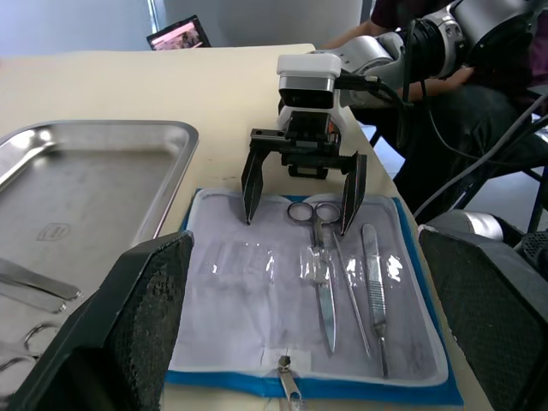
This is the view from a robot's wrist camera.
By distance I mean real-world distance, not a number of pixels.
The distance from the point at [396, 191] to the point at [188, 199] is 19.2 centimeters.
The distance from the point at [32, 224] to the point at [217, 181] is 17.3 centimeters.
The distance from the point at [223, 237] to the point at [413, 386] is 16.2 centimeters.
The z-distance from the camera to the point at [188, 199] is 31.3 centimeters.
The point at [396, 191] is farther from the camera than the point at [300, 245] by 5.1 centimeters.
